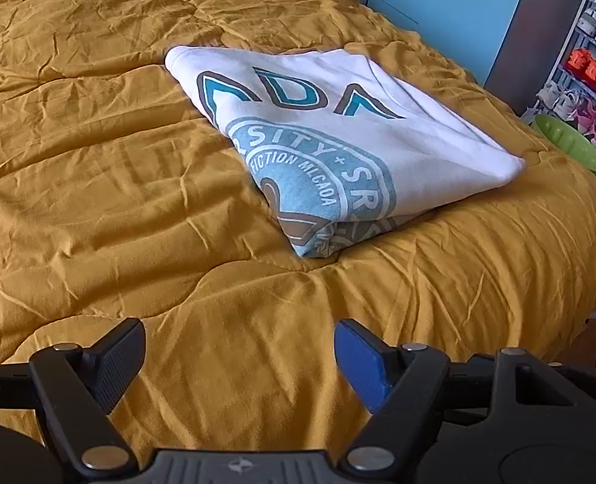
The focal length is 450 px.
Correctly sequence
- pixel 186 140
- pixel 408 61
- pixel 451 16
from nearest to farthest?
pixel 186 140 < pixel 408 61 < pixel 451 16

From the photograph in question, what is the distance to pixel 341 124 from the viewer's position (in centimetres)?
37.8

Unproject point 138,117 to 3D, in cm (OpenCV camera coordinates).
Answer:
(-14.8, -11.7, 39.3)

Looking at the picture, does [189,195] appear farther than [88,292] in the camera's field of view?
Yes

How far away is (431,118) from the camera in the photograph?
43.1 cm

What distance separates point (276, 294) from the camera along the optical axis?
27.2cm

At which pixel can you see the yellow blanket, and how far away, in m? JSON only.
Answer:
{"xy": [25, 155], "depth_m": 0.327}

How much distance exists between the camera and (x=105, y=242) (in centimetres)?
27.7

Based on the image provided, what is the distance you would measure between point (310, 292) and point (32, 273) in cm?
17.2

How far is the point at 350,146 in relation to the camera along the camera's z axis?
343 mm

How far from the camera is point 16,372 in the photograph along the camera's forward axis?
0.269 feet

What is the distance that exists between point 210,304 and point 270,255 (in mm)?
68

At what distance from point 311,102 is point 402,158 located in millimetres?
127

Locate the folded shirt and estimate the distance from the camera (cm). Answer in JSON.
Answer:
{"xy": [349, 137], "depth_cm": 35.6}

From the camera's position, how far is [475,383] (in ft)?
0.309

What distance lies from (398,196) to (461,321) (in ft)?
0.325

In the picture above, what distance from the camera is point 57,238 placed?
0.267m

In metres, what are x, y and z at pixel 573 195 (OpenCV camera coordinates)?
(0.300, -0.045, 0.422)

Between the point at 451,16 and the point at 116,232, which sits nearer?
the point at 116,232
